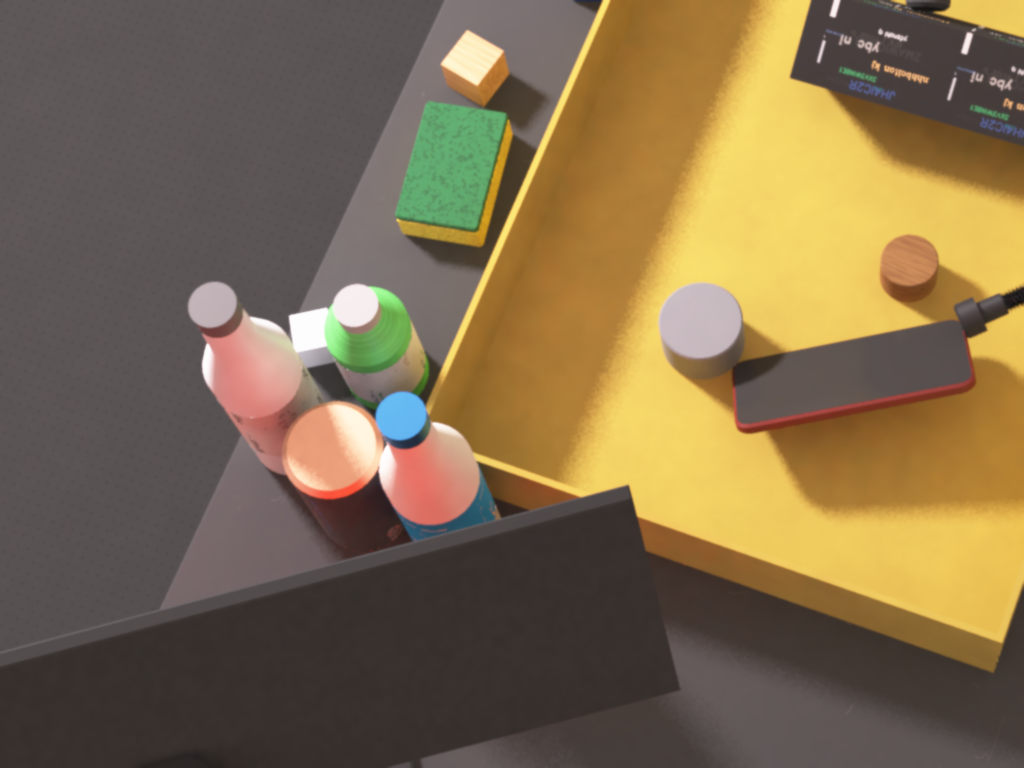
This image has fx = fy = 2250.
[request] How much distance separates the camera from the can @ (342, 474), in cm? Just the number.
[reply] 143
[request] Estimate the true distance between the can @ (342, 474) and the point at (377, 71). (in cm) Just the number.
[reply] 129
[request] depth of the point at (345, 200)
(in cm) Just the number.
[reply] 259
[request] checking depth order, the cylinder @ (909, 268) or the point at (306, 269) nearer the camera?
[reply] cylinder @ (909, 268)
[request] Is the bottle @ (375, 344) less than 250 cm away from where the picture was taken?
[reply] yes
